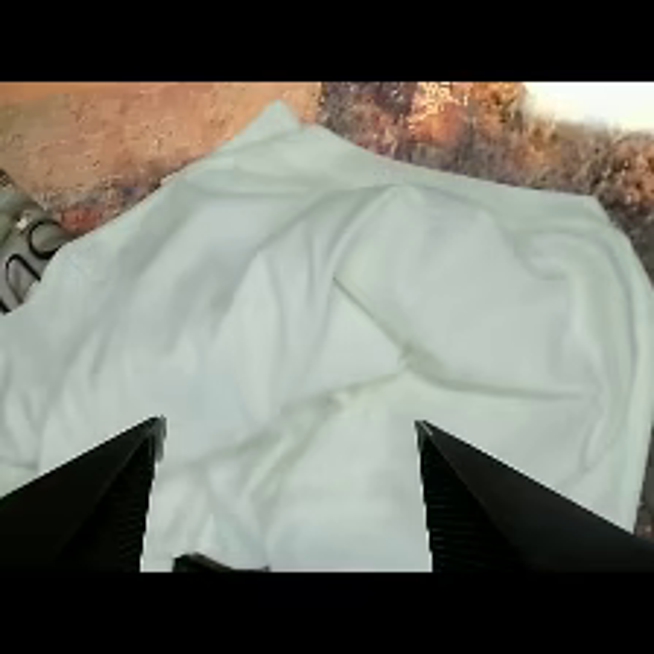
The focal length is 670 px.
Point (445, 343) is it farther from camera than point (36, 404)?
Nope
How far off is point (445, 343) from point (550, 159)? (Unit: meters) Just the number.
0.113
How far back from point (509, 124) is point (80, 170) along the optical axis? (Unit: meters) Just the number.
0.075
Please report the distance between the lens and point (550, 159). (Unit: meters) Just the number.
0.363
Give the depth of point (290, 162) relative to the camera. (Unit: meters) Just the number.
0.407
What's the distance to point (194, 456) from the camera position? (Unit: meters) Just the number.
0.410
